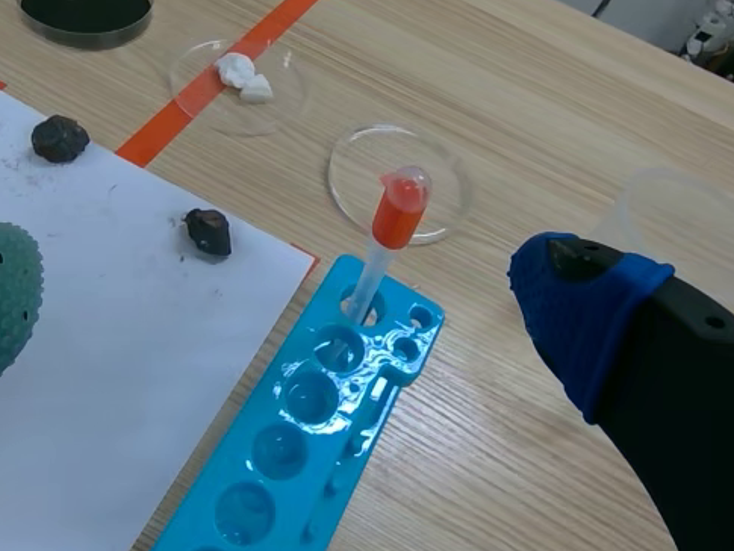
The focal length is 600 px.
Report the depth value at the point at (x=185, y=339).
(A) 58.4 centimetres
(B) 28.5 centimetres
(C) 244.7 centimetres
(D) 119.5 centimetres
B
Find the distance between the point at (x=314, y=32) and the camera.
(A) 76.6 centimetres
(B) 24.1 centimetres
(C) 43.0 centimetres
C
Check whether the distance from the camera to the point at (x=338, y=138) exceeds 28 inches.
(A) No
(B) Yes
A
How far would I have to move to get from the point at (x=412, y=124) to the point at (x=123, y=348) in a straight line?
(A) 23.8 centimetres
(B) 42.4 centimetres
A
